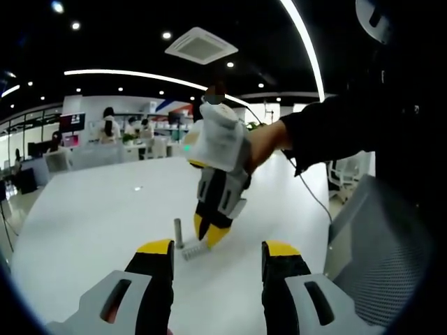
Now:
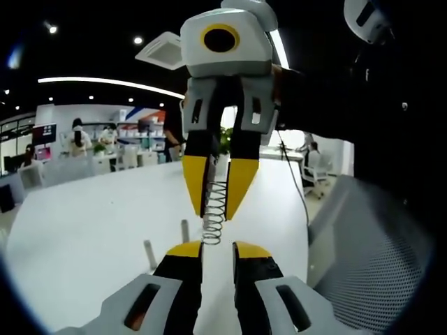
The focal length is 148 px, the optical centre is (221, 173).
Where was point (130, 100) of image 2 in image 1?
[161, 92]
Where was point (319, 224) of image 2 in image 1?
[339, 225]
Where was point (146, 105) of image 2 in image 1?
[177, 98]
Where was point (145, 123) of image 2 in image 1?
[176, 116]
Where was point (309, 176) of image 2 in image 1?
[335, 179]
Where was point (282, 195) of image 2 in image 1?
[307, 194]
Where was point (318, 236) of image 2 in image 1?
[336, 236]
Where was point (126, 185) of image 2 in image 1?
[155, 173]
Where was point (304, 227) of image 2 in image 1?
[326, 228]
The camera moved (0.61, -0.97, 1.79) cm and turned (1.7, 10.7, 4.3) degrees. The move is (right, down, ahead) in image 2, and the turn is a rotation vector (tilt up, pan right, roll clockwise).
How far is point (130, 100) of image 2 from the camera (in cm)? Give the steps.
In image 1: (161, 92)
Lens distortion: too large to triangulate
Estimated depth ≈ 382.5 cm
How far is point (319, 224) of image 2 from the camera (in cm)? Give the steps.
In image 1: (339, 225)
Lens distortion: too large to triangulate
Estimated depth ≈ 28.7 cm
